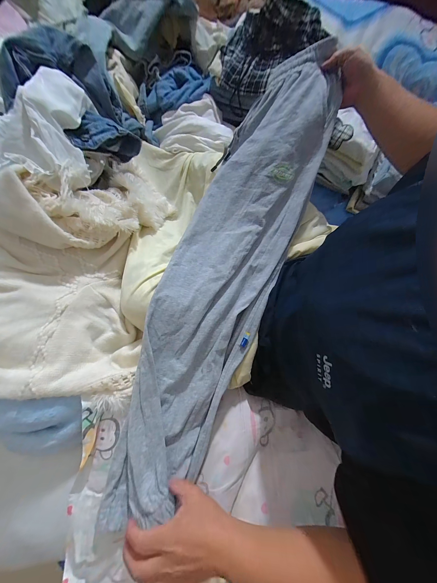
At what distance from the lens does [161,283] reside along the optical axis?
1.220ft

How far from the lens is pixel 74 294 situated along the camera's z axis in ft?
1.224

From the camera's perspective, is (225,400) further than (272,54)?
No

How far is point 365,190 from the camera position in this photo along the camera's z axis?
0.602 metres

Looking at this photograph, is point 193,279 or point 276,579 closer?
point 276,579

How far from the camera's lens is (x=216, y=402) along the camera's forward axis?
0.364 metres

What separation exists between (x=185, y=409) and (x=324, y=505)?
274 mm

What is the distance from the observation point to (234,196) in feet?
1.439

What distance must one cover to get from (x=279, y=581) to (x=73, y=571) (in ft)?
1.041

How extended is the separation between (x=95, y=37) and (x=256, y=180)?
1.666 feet

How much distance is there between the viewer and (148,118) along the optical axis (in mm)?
625

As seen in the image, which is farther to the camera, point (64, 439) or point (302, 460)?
point (302, 460)

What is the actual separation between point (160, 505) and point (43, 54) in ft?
2.692

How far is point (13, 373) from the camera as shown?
30.7 cm

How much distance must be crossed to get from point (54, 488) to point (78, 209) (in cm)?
49.7

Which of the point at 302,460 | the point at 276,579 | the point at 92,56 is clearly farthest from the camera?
the point at 92,56

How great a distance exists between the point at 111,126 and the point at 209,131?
10.54 inches

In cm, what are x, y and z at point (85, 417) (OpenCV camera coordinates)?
(-20.7, 19.7, 31.3)

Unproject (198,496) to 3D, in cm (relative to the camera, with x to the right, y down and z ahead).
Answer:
(-2.8, 29.4, 28.8)

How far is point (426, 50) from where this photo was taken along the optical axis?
661 mm

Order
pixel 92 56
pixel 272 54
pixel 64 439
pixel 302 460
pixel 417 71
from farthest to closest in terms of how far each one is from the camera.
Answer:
pixel 417 71 → pixel 272 54 → pixel 92 56 → pixel 302 460 → pixel 64 439

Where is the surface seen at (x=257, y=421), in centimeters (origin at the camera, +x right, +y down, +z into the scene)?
(7.9, 26.6, 41.0)

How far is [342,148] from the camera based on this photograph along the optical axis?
0.523 meters
